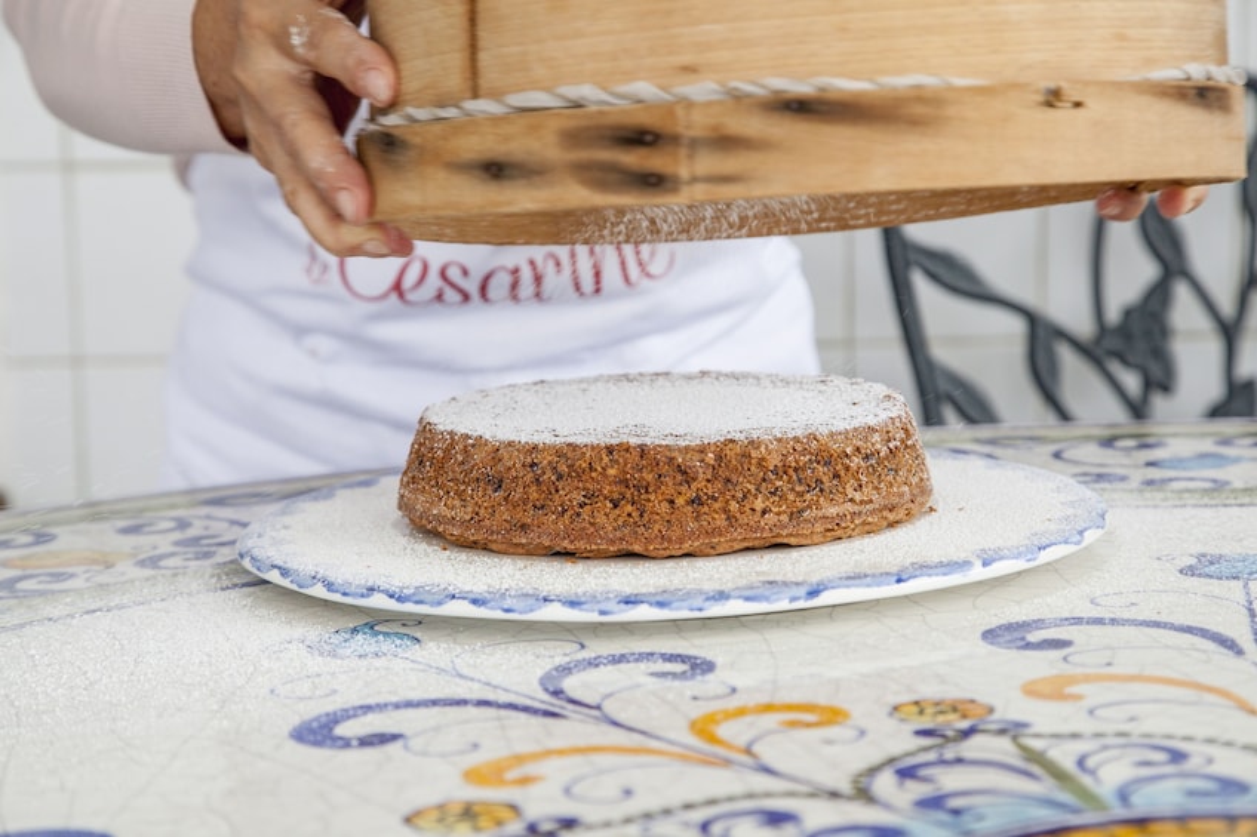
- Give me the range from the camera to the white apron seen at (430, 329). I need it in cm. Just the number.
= 134.7
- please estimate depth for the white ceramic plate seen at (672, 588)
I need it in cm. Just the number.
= 88.5
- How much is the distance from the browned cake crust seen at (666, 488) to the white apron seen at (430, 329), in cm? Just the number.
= 41.9
